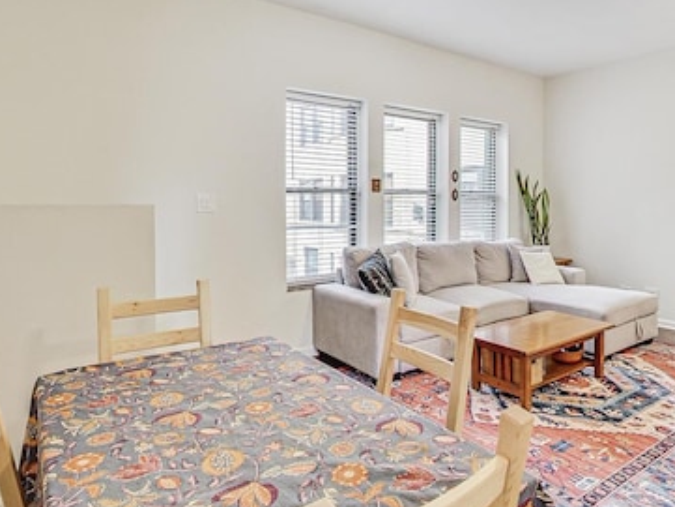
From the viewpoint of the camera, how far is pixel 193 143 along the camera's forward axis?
3328 millimetres

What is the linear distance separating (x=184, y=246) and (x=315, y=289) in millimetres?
1023

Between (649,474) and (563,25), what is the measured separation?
10.8 feet

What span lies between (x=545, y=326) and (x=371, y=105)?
221 cm

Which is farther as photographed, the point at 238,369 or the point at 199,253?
the point at 199,253

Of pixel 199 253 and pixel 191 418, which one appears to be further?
pixel 199 253

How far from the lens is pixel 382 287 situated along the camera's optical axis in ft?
11.8

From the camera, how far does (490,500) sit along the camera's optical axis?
2.12 ft

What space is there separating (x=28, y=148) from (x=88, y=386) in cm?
194

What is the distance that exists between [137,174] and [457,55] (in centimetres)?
316

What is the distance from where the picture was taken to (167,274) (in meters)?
3.29

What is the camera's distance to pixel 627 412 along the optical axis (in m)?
2.75

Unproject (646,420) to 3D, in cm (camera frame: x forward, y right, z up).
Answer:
(265, 169, -90)

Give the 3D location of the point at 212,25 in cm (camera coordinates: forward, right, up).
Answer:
(333, -82, 152)

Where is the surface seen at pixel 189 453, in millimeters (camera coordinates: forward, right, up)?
(1078, -297, -406)

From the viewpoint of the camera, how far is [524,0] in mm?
3372

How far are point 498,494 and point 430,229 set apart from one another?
13.9ft

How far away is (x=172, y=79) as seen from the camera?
3.22 m

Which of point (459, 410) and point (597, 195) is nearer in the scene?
point (459, 410)

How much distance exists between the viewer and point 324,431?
115 cm

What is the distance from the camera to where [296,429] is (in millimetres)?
1168

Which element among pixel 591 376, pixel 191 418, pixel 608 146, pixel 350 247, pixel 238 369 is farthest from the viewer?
pixel 608 146

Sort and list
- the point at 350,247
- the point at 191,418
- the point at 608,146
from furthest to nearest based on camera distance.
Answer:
the point at 608,146 → the point at 350,247 → the point at 191,418
